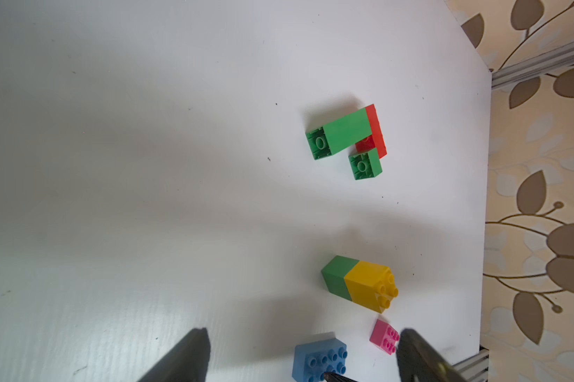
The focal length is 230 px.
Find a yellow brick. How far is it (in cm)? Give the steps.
Location: (368, 279)
Opposite edges: (362, 305), (380, 265)
Apparent size = sqrt((380 - 362)^2 + (305 - 265)^2) = 44 px
True size ≈ 4.4 cm
Depth = focal length * true size / apparent size = 230 * 4.4 / 44 = 23.0 cm
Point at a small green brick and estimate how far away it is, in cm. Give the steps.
Location: (366, 166)
Opposite edges: (362, 153), (369, 177)
Apparent size = sqrt((369 - 362)^2 + (177 - 153)^2) = 25 px
True size ≈ 3.0 cm
Depth = focal length * true size / apparent size = 230 * 3.0 / 25 = 27.6 cm
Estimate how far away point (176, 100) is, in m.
0.191
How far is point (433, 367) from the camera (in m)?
0.072
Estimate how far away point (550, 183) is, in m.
0.576
